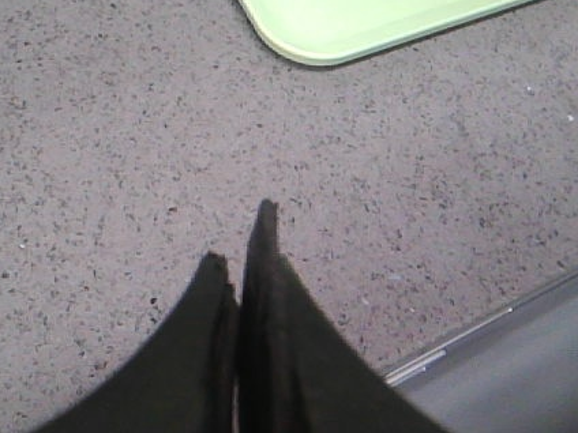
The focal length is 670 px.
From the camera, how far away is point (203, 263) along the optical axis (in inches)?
4.68

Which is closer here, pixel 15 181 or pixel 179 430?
pixel 179 430

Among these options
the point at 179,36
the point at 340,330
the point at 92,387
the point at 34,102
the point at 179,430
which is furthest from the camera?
the point at 179,36

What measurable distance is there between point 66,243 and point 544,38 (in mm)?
277

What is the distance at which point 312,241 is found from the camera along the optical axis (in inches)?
11.75

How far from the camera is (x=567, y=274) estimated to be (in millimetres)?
315

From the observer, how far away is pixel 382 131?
0.330 metres

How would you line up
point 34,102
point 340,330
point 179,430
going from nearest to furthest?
1. point 179,430
2. point 340,330
3. point 34,102

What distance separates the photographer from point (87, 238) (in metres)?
0.282

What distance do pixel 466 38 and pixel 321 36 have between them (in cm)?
8.3

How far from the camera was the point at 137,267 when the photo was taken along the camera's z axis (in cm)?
28.0

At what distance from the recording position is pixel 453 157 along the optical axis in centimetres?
33.0

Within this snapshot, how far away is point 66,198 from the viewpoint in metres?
0.288

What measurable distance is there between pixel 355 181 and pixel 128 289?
0.114m

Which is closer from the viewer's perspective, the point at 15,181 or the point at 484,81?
the point at 15,181

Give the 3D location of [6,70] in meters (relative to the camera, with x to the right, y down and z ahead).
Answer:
(-0.135, -0.070, 0.310)

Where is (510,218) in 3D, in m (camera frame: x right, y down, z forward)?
(0.103, 0.000, 0.321)

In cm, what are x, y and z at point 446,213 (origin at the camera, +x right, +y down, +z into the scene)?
(7.3, -0.2, 31.6)

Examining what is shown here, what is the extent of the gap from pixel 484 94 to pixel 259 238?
0.853 feet

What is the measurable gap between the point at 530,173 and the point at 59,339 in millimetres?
230

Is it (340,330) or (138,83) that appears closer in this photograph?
(340,330)

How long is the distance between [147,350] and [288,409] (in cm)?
2.0

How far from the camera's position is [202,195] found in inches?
11.79
